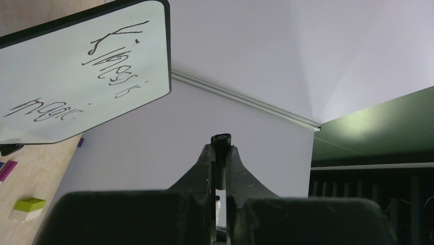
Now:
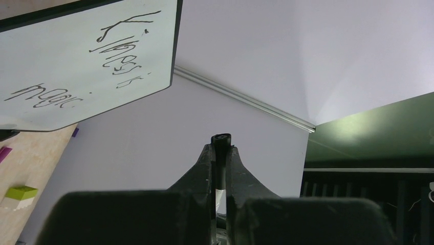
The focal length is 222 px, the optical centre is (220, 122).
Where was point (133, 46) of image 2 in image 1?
[126, 56]
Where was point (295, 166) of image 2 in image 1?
[301, 165]
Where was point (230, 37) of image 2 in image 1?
[228, 40]
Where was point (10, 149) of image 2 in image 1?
[16, 163]
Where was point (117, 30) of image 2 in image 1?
[107, 42]
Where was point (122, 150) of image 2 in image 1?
[127, 158]
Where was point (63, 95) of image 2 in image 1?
[62, 108]
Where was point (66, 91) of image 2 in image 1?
[65, 103]
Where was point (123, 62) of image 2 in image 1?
[118, 72]
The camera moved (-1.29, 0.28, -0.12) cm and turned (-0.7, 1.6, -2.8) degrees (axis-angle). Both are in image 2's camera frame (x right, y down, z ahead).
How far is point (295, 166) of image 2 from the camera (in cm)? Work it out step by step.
In image 1: (301, 165)
Lens distortion: small
Corrected for the turn = (301, 165) rotated by (0.7, -1.6, 2.8) degrees = (292, 166)
Shift in x = 292 - 295 = -3 px, too small to triangulate
Depth ≈ 101.5 cm
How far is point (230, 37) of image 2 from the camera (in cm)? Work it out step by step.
In image 1: (228, 40)
Lens distortion: small
Corrected for the turn = (228, 40) rotated by (0.7, -1.6, 2.8) degrees = (226, 37)
Shift in x = 226 - 230 = -4 px, too small to triangulate
Depth ≈ 67.1 cm
